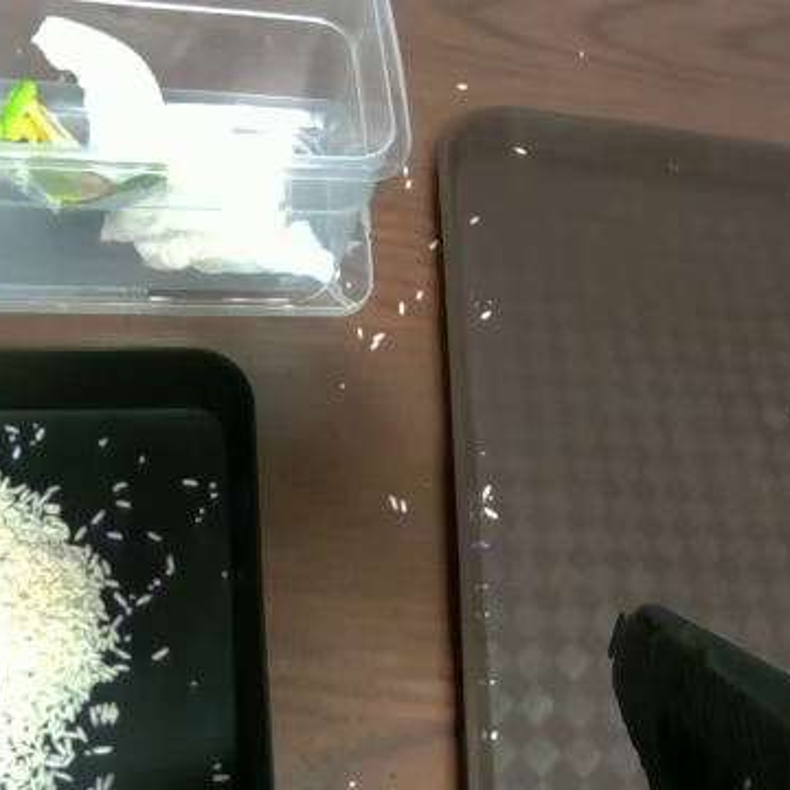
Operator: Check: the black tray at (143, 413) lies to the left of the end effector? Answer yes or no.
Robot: Yes
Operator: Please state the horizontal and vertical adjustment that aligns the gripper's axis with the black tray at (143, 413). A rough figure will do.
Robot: Left by 0.07m / down by 0.08m
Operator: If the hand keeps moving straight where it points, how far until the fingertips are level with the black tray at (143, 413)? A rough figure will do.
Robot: 0.21m
